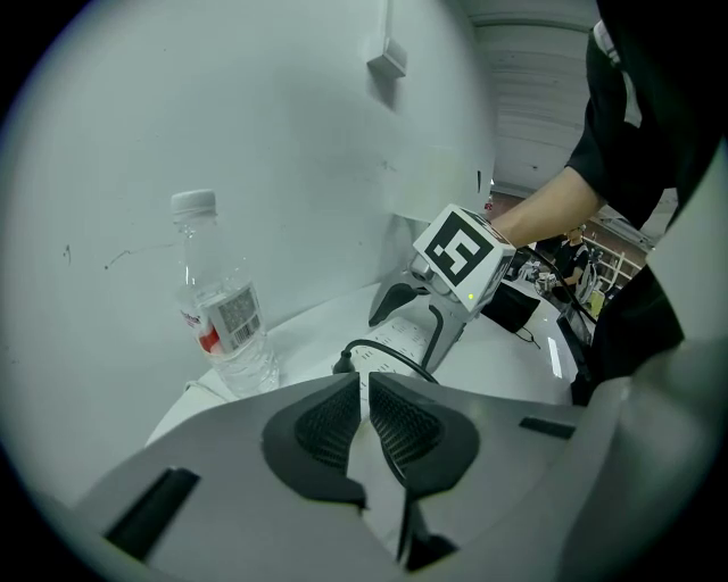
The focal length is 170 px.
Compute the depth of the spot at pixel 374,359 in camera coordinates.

220 mm, roughly.

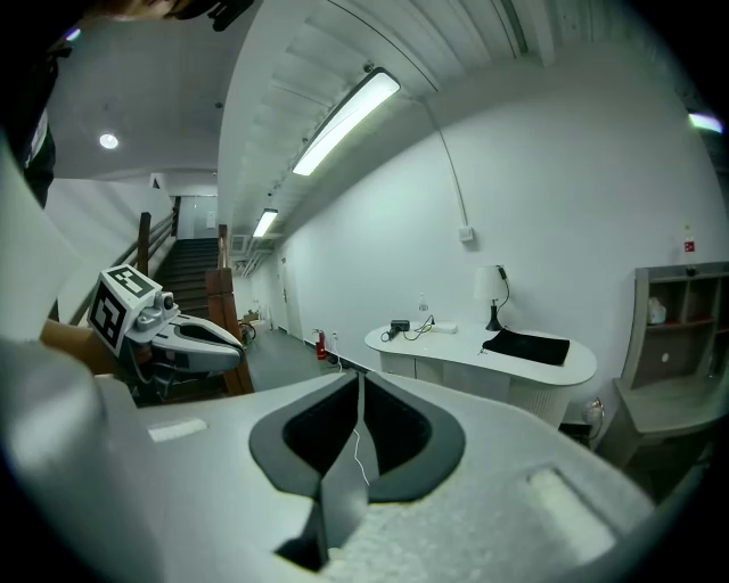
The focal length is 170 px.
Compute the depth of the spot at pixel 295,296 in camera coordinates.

3319 mm, roughly.

